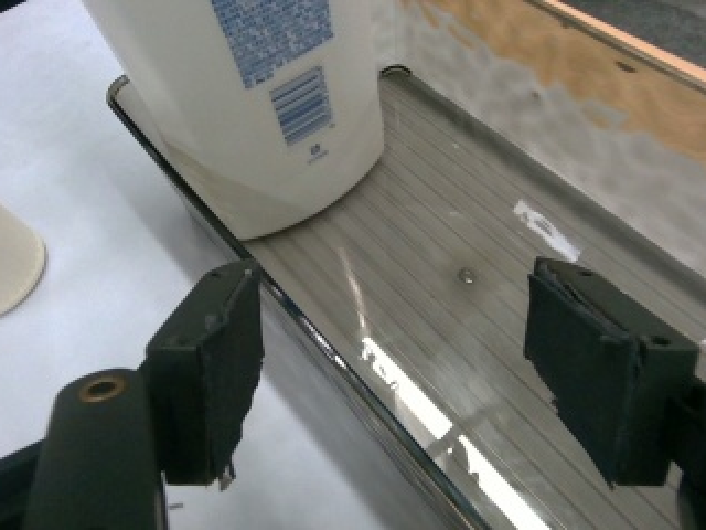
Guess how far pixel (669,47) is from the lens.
I'd estimate 45.2 in.

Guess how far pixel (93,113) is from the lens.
I'd estimate 11.6 in.

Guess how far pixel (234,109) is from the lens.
I'd estimate 6.6 in.

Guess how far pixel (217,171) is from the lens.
I'd estimate 7.3 in.

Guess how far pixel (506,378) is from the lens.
I'd estimate 7.5 in.

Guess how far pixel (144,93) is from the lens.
I'd estimate 6.3 in.

